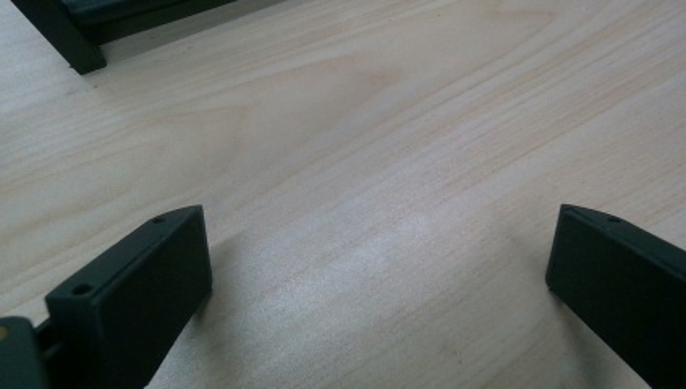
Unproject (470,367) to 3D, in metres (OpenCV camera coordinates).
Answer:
(0.024, 0.033, 0.066)

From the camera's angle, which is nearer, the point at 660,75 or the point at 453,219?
the point at 453,219

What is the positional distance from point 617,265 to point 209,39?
112mm

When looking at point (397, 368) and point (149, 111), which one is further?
point (149, 111)

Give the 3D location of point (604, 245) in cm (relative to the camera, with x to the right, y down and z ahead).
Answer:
(4.1, 0.8, 5.4)

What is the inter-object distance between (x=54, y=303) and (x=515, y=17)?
13.3 centimetres

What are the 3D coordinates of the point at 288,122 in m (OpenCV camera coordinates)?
(-0.014, -0.019, 0.092)

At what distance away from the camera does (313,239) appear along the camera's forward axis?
7.7 cm

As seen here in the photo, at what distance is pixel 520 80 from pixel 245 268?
0.09 metres

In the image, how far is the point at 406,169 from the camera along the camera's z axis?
0.09 m

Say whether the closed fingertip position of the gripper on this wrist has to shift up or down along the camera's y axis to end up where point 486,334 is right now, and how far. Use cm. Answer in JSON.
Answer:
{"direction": "down", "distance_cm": 2.0}

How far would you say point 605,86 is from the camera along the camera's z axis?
9.9 centimetres

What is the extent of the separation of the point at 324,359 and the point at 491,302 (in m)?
0.04

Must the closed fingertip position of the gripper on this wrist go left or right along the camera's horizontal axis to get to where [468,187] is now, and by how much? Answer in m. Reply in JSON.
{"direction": "right", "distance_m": 0.020}

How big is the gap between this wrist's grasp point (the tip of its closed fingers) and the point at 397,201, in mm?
32

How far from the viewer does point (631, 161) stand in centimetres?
8.8

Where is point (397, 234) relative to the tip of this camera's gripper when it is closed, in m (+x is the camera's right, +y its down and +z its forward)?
(0.002, 0.001, -0.035)

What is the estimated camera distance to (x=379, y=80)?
0.10m

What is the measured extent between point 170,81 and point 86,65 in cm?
2.3

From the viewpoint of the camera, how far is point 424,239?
0.255 ft

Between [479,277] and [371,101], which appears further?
[371,101]

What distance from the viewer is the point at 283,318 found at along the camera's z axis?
0.07 meters

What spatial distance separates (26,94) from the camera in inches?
3.72

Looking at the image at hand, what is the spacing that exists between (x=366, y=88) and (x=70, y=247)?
0.08 metres

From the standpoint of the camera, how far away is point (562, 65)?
0.335 ft
